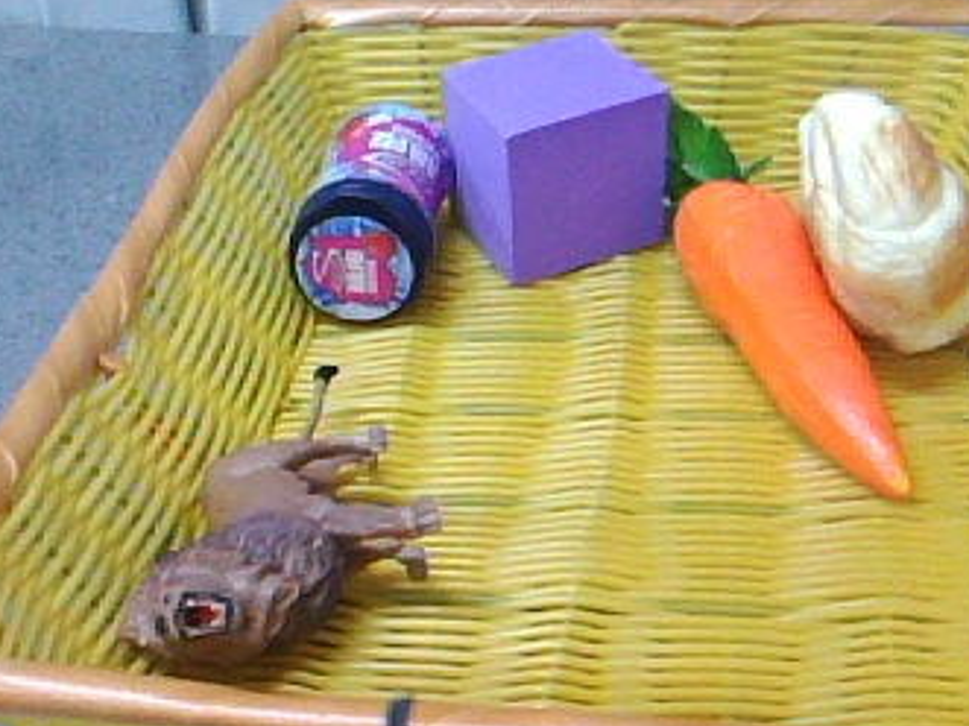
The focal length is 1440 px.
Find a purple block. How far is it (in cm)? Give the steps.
Location: (560, 112)
Opposite edges: (537, 45), (594, 263)
Span in pixels = sqrt((594 - 537)^2 + (263 - 45)^2) = 225 px
Real span: about 7.9 cm
Distance from the camera = focal length * real span / span in pixels = 1440 * 7.9 / 225 = 50.6 cm
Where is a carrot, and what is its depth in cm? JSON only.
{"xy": [794, 332], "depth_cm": 42.8}
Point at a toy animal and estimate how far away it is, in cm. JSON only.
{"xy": [270, 566], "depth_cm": 33.9}
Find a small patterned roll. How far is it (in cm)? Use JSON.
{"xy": [376, 215], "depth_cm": 46.7}
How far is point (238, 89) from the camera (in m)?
0.518
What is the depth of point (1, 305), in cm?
53.6
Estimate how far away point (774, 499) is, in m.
0.405
